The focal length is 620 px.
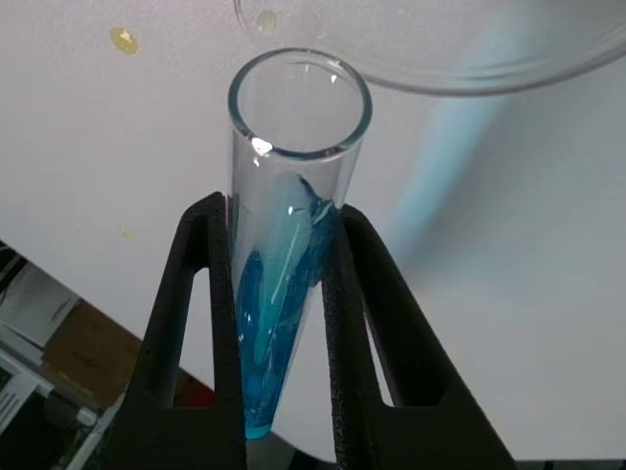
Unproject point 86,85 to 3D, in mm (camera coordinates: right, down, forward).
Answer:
(-91, -60, 240)

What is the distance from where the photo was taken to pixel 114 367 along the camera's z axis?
7.613ft

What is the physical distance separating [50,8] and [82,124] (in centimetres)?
6.2

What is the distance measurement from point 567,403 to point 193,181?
176 millimetres

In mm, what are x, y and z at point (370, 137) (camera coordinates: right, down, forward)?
(17, -30, 196)

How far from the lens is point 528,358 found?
251mm

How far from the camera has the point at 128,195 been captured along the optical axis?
11.60 inches

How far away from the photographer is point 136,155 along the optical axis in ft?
0.866

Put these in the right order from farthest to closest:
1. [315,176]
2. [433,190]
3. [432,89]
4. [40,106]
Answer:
[40,106]
[433,190]
[432,89]
[315,176]

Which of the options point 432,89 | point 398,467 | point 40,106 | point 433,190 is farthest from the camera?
point 40,106

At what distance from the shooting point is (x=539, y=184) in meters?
0.183

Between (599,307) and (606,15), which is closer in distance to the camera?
(606,15)

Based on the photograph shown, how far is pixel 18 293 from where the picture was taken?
97.81 inches

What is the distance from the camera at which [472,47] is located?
4.67 inches

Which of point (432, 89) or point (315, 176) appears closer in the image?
point (315, 176)

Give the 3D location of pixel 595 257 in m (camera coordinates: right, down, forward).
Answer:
(0.082, 0.007, 0.194)

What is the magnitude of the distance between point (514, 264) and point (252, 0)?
131mm

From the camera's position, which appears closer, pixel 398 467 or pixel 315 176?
pixel 398 467

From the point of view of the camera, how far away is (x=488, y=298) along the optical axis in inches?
9.16

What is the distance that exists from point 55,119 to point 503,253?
0.198 m

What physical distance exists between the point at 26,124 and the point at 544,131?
233 mm

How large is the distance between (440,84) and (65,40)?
16.4cm

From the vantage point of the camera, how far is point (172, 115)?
0.231 metres
